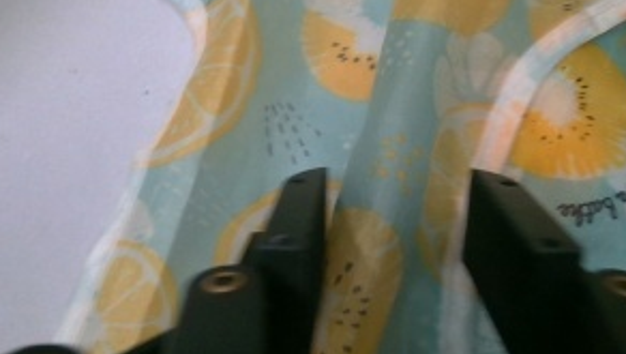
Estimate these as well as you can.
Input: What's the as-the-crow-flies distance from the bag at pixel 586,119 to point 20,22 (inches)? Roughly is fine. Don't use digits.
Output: six inches
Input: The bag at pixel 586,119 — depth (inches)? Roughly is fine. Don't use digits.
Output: five inches
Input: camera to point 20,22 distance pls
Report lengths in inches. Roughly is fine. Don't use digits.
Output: six inches
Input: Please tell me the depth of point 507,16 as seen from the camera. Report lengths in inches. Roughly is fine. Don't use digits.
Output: four inches
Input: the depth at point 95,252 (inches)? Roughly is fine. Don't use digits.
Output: four inches
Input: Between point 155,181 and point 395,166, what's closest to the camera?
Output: point 395,166
